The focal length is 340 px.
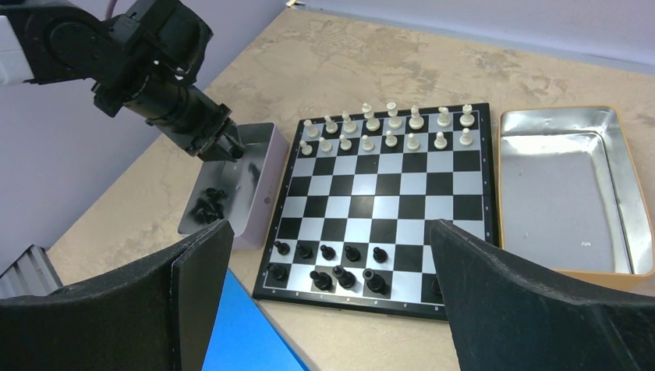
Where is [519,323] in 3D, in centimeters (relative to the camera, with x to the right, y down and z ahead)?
(4.5, 3.2, 7.7)

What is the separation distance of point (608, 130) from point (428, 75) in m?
0.250

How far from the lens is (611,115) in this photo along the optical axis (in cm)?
35.5

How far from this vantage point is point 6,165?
55.6 cm

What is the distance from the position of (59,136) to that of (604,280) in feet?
2.580

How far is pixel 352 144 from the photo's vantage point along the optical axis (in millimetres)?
484

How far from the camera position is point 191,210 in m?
0.495

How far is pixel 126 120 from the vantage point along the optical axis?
25.94 inches

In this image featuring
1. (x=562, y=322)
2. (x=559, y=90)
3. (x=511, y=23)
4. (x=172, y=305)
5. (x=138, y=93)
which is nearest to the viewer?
(x=562, y=322)

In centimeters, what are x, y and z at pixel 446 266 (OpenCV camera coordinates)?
(4.6, 3.1, 12.8)

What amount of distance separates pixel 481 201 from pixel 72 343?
39.0 centimetres

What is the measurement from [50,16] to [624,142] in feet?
1.764

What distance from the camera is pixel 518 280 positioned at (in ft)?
0.260

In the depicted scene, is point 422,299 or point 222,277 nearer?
point 222,277

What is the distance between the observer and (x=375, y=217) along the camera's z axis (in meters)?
0.414

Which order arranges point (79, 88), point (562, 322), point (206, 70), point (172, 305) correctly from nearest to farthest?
point (562, 322), point (172, 305), point (79, 88), point (206, 70)

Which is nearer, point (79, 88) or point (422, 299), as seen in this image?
point (422, 299)

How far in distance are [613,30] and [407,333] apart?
458mm

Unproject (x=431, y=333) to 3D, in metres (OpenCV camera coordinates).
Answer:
(0.108, 0.152, 0.344)

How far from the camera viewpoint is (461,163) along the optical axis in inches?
16.25

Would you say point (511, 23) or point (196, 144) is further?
point (511, 23)

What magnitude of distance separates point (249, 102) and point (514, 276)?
62.0 cm

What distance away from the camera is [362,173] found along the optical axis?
454 millimetres
